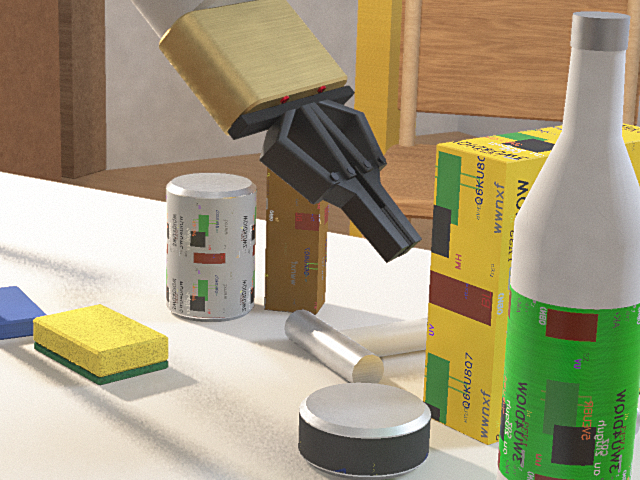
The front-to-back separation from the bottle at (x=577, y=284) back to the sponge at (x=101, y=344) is 28.6 cm.
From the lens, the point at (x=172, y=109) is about 440.3 cm away.
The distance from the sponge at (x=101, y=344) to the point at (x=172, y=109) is 339.9 cm.
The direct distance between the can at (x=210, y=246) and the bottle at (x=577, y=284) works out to 45.6 cm.
